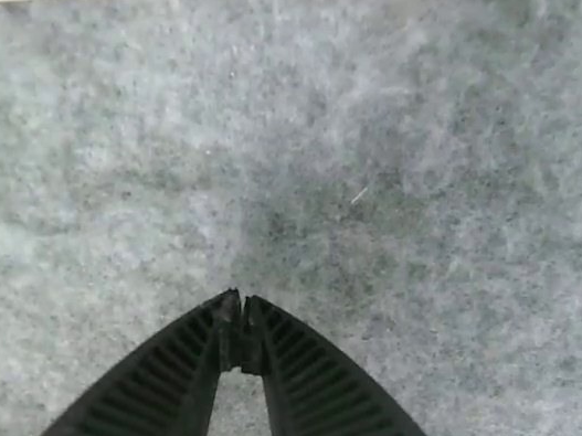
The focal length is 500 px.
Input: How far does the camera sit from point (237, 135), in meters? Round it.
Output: 0.12
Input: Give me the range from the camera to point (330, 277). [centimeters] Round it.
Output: 13
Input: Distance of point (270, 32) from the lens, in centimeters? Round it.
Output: 12
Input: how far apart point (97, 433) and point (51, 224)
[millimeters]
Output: 62
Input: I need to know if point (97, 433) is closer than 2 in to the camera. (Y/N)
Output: N
